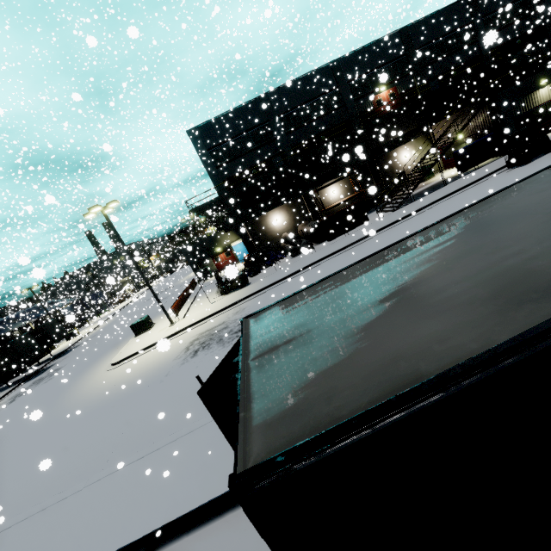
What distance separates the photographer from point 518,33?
29891mm

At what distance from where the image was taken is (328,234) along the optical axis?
2234 cm

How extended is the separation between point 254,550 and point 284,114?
3176 cm

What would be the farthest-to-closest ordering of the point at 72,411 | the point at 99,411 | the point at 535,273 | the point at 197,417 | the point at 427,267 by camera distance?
the point at 72,411 → the point at 99,411 → the point at 197,417 → the point at 427,267 → the point at 535,273

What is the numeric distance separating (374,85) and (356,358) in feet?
116

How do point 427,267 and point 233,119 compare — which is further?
point 233,119

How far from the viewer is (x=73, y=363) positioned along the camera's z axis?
26984 mm

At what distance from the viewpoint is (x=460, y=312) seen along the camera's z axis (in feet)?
6.88

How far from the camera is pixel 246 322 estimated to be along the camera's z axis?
13.2 ft

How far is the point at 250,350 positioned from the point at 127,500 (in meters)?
6.92

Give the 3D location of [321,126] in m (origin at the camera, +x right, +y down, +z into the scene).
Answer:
(4.85, -15.71, 28.98)

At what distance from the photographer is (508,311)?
1887 millimetres

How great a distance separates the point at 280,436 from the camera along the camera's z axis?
1798mm

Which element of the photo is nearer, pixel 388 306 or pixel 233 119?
pixel 388 306

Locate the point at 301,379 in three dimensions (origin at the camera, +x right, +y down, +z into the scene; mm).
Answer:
(213, 842, 2236)

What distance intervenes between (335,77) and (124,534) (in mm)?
35265

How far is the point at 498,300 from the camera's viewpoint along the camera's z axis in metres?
2.02

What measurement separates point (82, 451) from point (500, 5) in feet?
166

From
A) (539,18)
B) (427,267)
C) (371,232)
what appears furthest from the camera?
(539,18)

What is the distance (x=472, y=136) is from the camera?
26578 millimetres

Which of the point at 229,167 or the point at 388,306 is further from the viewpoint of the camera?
the point at 229,167

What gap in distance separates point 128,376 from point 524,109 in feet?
120

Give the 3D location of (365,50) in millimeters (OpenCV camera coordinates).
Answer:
(9200, -23022, 28172)
